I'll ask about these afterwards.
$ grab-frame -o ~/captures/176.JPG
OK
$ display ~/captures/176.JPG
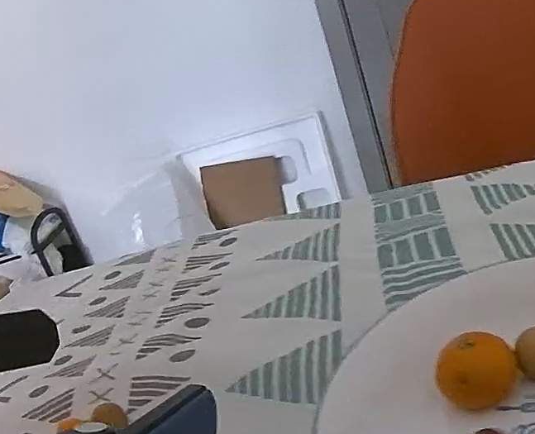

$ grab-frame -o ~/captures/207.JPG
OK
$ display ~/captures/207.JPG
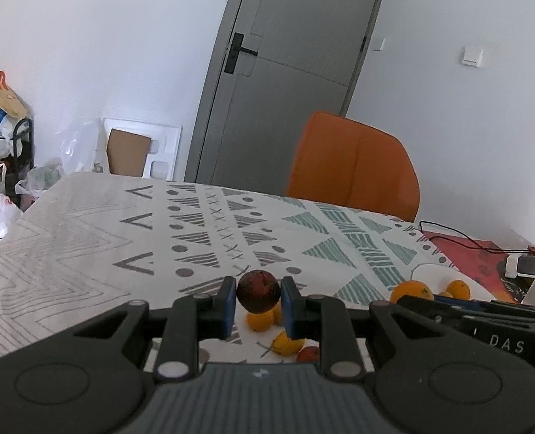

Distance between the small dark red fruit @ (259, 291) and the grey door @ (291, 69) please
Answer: 1.7 m.
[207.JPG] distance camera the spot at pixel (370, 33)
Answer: 1.5 m.
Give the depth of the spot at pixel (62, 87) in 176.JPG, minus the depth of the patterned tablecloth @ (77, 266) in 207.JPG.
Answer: 1.6 m.
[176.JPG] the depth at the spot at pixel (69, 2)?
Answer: 1.8 m.
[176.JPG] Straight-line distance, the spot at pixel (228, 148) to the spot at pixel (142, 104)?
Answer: 0.3 m.
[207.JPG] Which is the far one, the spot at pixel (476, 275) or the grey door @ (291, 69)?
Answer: The grey door @ (291, 69).
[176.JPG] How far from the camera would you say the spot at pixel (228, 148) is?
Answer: 1.9 m.
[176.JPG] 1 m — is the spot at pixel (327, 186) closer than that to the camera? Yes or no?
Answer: No.
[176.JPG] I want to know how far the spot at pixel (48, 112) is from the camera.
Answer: 1.9 m.
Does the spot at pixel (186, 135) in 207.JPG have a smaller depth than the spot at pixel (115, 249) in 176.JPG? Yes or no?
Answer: Yes.
